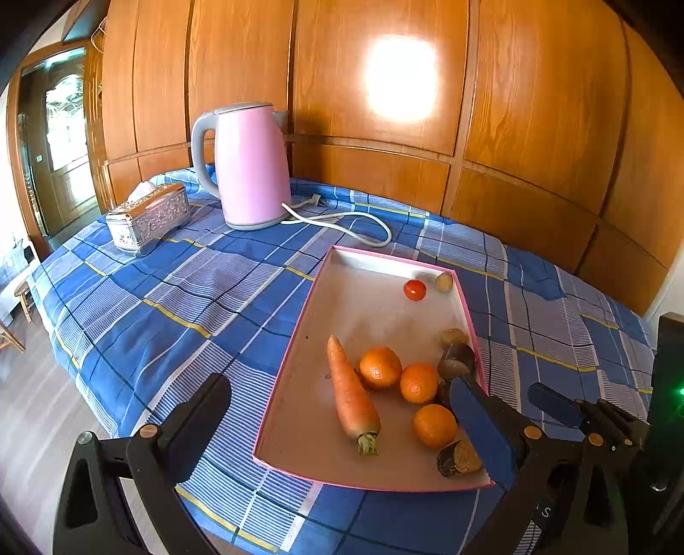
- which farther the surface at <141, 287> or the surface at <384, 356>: the surface at <141, 287>
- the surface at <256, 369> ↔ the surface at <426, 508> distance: 205 millimeters
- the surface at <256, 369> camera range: 249 millimeters
